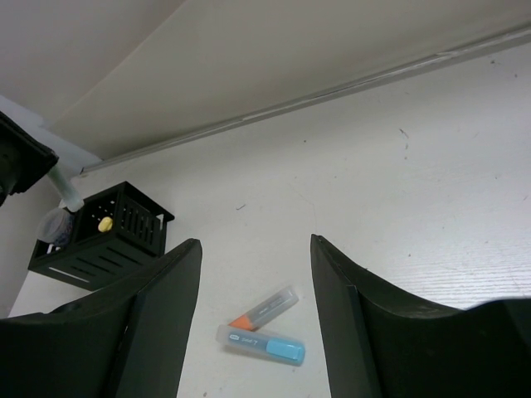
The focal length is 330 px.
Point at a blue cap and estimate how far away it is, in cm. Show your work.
Pixel: (288, 350)
Edge pixels: (267, 343), (304, 355)
Size in pixels = √((304 - 267)² + (355 - 343)²) = 39 px
Real size ≈ 4.7 cm
Distance from the camera = focal length · real size / size in pixels = 330 · 4.7 / 39 = 39.8 cm
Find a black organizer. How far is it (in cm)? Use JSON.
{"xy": [96, 257], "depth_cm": 51.1}
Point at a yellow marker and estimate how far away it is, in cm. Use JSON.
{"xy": [105, 224], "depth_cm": 48.4}
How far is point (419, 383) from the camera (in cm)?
5.1
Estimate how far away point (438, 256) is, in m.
0.395
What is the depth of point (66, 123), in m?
0.816
